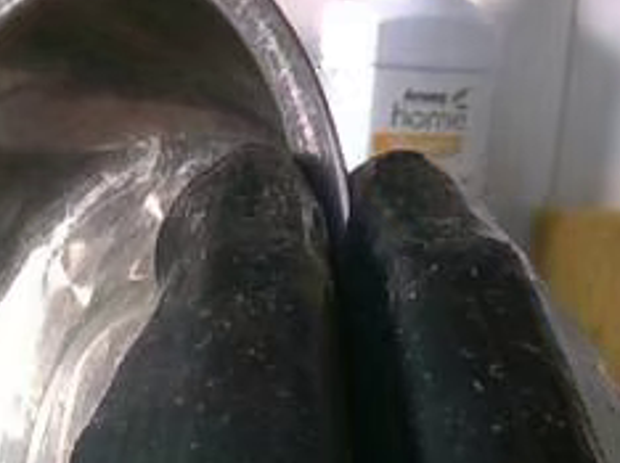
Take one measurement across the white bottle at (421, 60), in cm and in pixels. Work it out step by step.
Actual size ≈ 8.1 cm
Endpoints: (322, 54), (491, 65)
Size in pixels = √((491 − 322)² + (65 − 54)²) = 169 px
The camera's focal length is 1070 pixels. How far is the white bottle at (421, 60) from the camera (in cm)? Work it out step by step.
Distance from the camera = focal length × actual size / size in pixels = 1070 × 8.1 / 169 = 51.3 cm
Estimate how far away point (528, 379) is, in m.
0.065
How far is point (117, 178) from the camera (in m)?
0.191
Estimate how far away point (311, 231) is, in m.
0.084
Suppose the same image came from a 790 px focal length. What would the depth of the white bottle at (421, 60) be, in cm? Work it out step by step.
Distance from the camera = focal length × actual size / size in pixels = 790 × 8.1 / 169 = 37.9 cm
